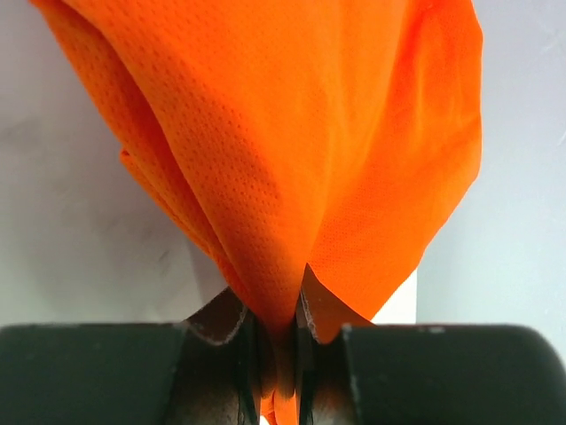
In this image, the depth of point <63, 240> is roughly 105 millimetres.
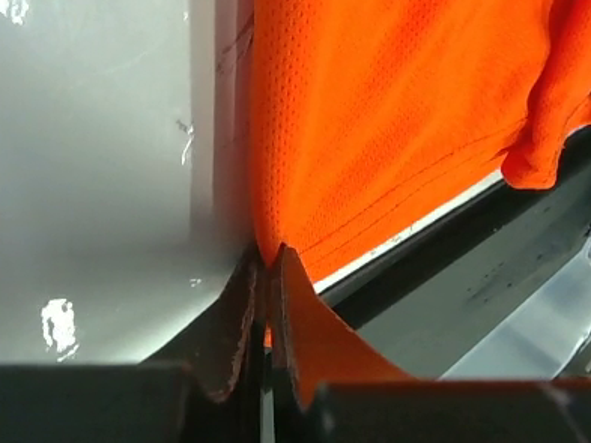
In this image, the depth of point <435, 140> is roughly 181 millimetres.
